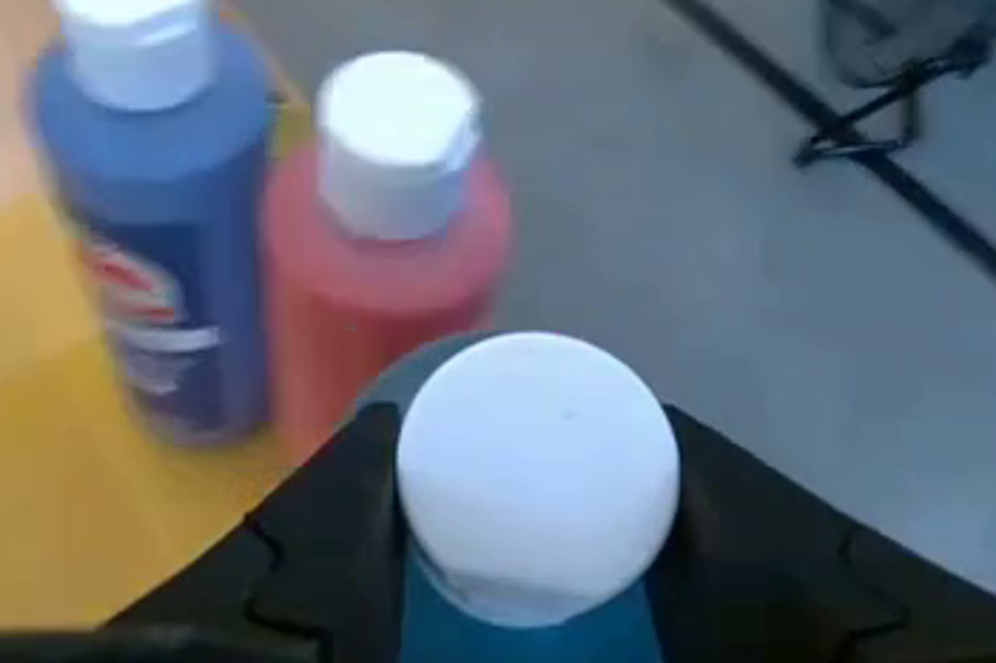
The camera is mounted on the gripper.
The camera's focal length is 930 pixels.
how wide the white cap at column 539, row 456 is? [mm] My estimate is 27 millimeters.
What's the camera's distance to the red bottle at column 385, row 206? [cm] 16.2 centimeters.
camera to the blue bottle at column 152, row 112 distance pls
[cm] 18.0 centimeters.
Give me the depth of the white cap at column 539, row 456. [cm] It's roughly 8.8 centimeters from the lens.
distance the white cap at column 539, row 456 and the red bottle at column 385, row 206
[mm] About 82 millimeters.
